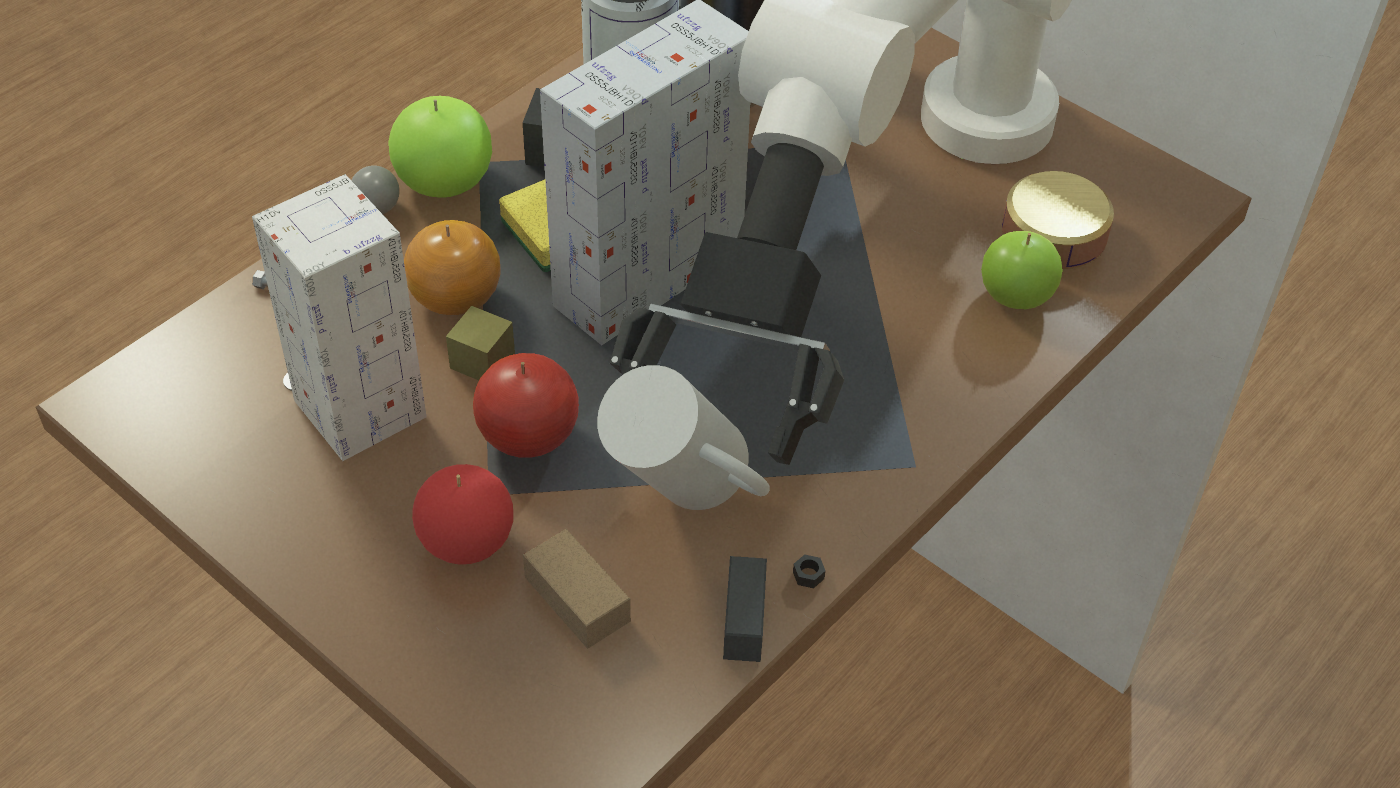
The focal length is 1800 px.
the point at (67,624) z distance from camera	2.3 m
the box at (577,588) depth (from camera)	1.2 m
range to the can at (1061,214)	1.4 m
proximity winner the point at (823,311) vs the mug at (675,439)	the mug at (675,439)
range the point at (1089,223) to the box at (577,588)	0.5 m
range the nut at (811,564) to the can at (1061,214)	0.4 m
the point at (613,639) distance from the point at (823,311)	0.3 m
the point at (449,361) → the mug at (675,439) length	0.3 m
